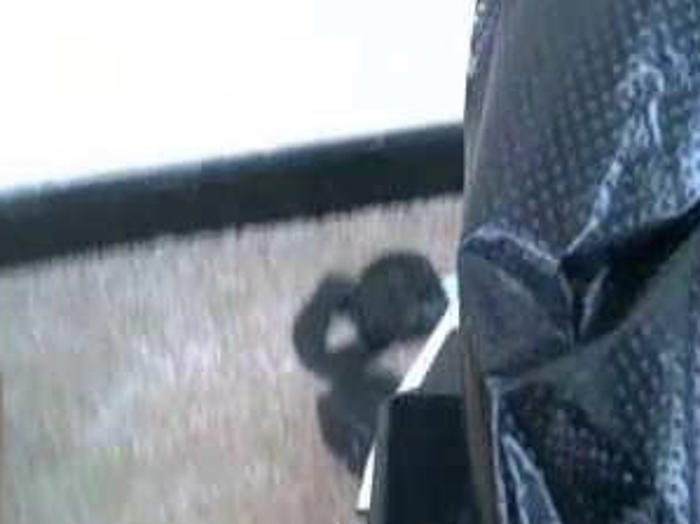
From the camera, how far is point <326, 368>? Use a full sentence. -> From the viewpoint of this photo, point <326, 368> is 51.0 cm away.
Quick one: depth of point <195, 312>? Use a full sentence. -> Measured from the camera, point <195, 312> is 53.0 cm away.
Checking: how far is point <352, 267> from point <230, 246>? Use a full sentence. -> The Euclidean distance from point <352, 267> to point <230, 246> measures 8.8 cm.
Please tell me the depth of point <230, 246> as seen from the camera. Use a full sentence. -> Point <230, 246> lies at roughly 55.7 cm from the camera.
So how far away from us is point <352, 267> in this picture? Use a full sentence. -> The distance between the lens and point <352, 267> is 55.2 cm.
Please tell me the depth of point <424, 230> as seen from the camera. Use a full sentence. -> From the lens, point <424, 230> is about 56.9 cm away.
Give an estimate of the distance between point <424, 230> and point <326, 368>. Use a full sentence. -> Measured point to point, point <424, 230> and point <326, 368> are 11.7 cm apart.
